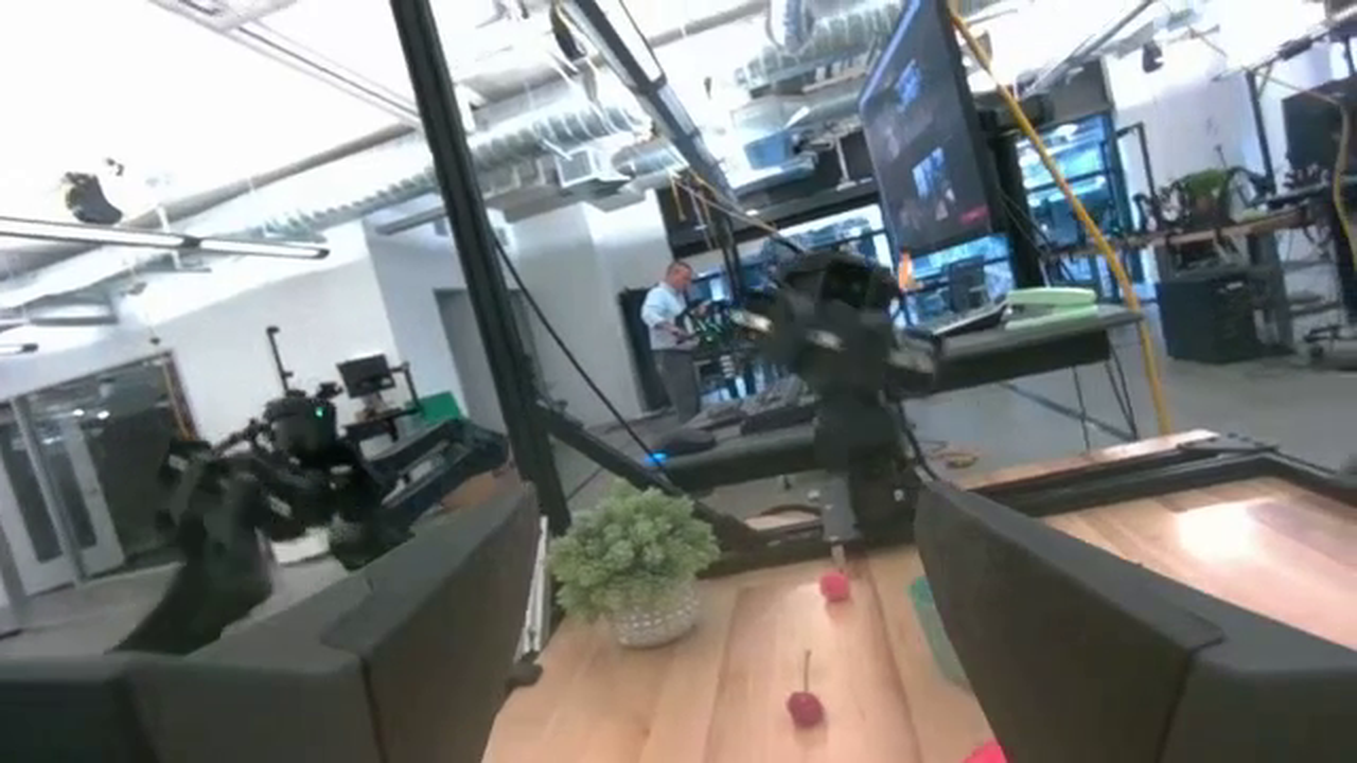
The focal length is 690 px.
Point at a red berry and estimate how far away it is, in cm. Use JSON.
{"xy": [836, 590], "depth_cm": 62.8}
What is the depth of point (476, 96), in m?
4.643
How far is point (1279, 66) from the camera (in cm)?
396.1
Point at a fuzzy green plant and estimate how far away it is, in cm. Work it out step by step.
Location: (632, 549)
Edge pixels: (564, 609), (689, 500)
Size in pixels = √((689 - 564)² + (609 - 500)²) = 166 px
Physical size ≈ 14.7 cm
Depth = focal length · physical size / size in pixels = 690 · 14.7 / 166 = 61.1 cm
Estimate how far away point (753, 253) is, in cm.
549.9
